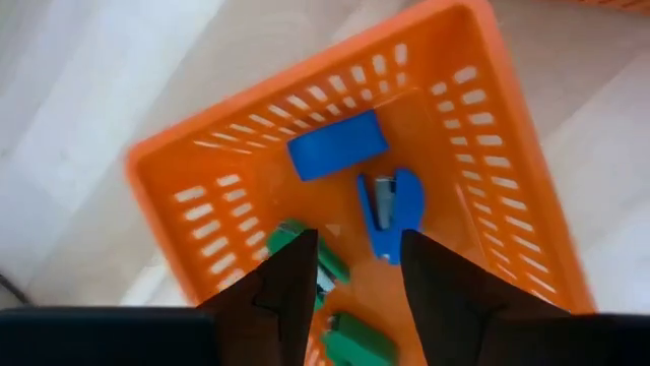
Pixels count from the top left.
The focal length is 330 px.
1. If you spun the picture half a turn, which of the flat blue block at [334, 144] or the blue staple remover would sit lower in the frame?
The flat blue block
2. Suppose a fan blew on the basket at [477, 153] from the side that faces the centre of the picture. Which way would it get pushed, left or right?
Right
